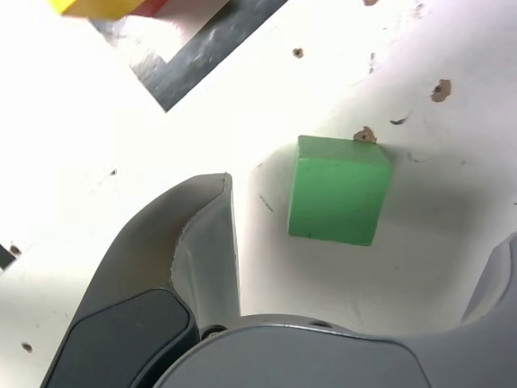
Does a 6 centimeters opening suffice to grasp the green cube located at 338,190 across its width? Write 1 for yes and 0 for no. 1
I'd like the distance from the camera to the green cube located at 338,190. 0.155 meters
